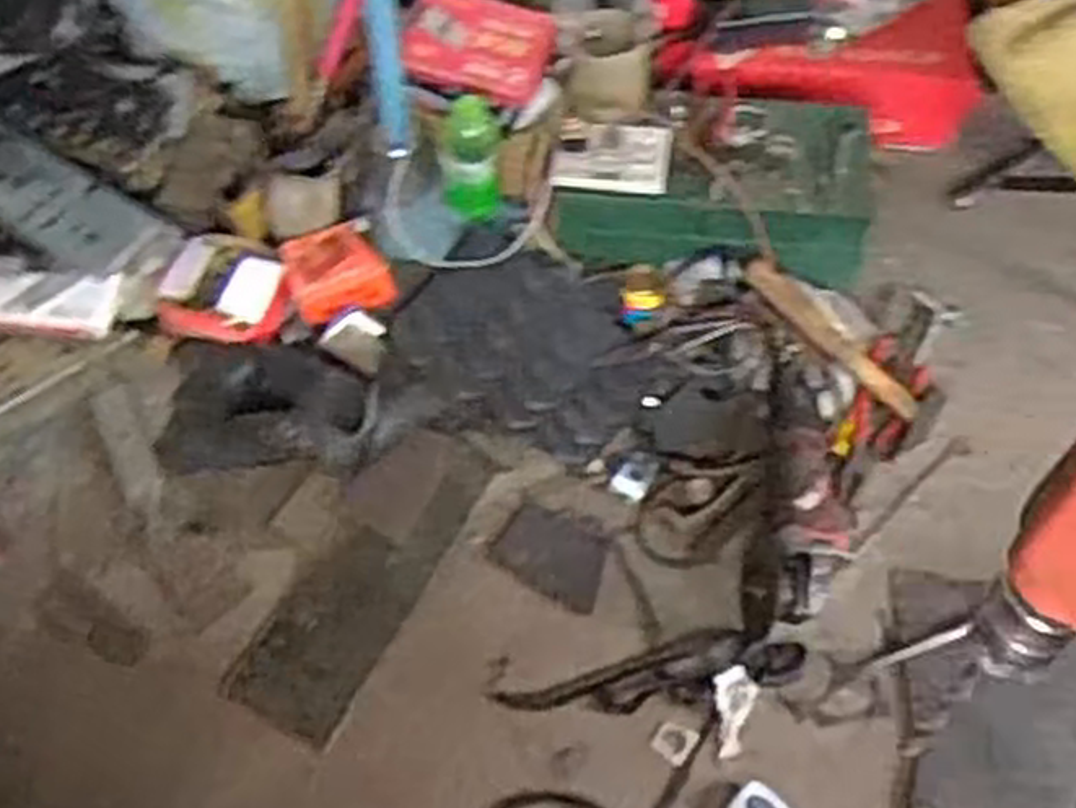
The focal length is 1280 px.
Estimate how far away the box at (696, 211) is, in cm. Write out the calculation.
Edges: (553, 197), (871, 225)
Real span ≈ 35.3 cm
Span in pixels = sqrt((871 - 553)^2 + (225 - 197)^2) = 319 px
Distance from the camera = focal length * real span / span in pixels = 1280 * 35.3 / 319 = 141.6 cm
